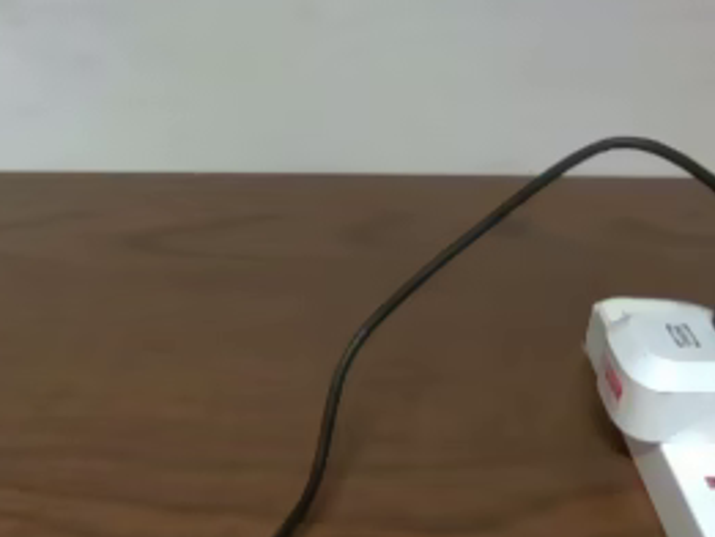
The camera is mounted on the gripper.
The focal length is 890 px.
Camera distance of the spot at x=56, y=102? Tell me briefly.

About 23.2in from the camera.

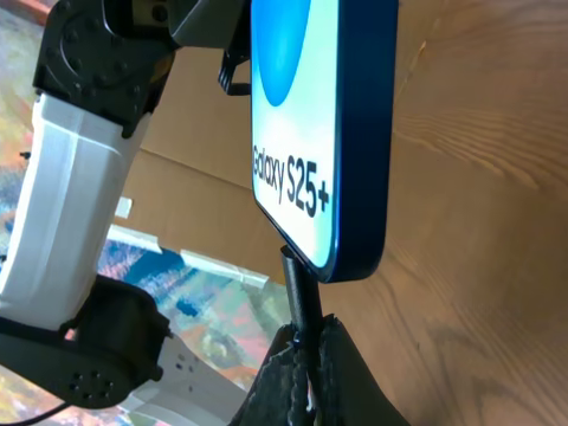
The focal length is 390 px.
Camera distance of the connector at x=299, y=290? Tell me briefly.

About 3.4in from the camera.

